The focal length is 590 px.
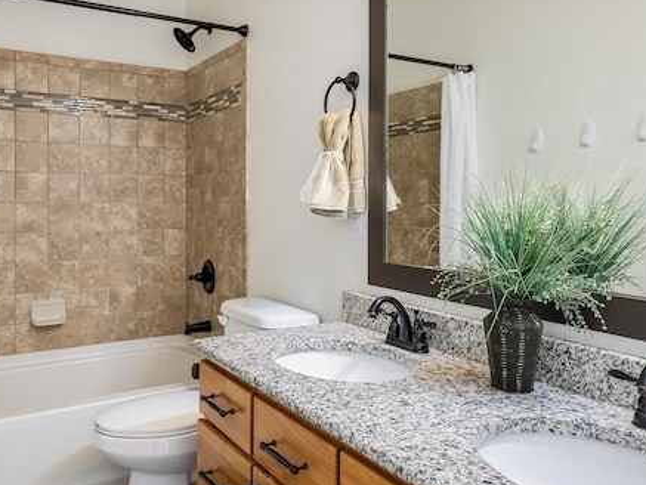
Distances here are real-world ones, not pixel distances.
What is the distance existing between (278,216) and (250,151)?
1.31 ft

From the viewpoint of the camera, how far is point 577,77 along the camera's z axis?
1346mm

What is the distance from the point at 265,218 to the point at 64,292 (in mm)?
1268

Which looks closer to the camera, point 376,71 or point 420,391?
point 420,391

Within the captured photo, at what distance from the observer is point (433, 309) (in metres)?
1.72

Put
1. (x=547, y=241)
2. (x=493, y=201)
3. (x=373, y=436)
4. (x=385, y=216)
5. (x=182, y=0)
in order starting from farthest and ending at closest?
(x=182, y=0) > (x=385, y=216) > (x=493, y=201) > (x=547, y=241) > (x=373, y=436)

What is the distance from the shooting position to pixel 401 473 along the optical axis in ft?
3.02

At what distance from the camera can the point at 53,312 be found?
9.82 ft

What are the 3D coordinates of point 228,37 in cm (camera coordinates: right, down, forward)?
(-47, -100, 288)

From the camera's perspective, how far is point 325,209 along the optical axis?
1925mm

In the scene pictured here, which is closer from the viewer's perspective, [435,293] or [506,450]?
[506,450]

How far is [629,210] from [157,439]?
63.9 inches

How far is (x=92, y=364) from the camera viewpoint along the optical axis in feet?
10.1

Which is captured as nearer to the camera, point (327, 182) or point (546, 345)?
point (546, 345)

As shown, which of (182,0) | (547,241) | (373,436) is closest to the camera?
(373,436)

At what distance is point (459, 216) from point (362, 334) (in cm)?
47

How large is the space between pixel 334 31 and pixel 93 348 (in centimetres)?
210

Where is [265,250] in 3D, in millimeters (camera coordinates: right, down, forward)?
(-256, 36, 2587)

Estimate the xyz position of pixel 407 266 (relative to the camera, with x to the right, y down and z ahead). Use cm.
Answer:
(25, 7, 180)

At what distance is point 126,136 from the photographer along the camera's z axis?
320cm

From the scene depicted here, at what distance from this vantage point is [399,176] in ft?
6.03

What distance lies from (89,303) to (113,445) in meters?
1.28

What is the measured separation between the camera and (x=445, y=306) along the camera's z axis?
65.2 inches
